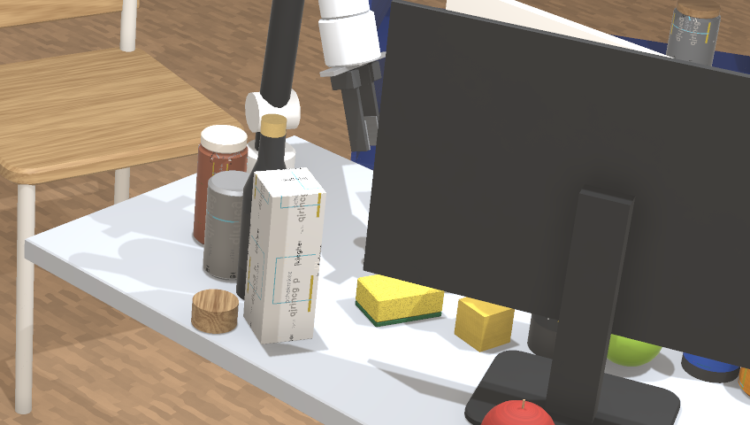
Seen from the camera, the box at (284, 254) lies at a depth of 2.12 m.
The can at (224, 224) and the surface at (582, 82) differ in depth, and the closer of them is the surface at (582, 82).
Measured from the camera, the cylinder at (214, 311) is 2.16 m away.
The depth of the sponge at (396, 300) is 2.22 m.
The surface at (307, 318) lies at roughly 2.17 m from the camera.
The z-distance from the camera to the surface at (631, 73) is 1.91 m.
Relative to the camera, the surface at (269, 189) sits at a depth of 2.09 m.
